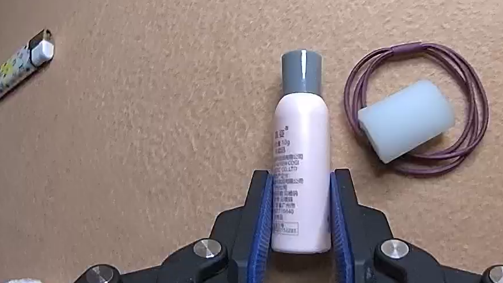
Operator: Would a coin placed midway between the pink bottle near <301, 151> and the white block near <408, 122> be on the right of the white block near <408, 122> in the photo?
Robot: no
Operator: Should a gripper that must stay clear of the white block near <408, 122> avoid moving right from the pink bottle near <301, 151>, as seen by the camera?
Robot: yes
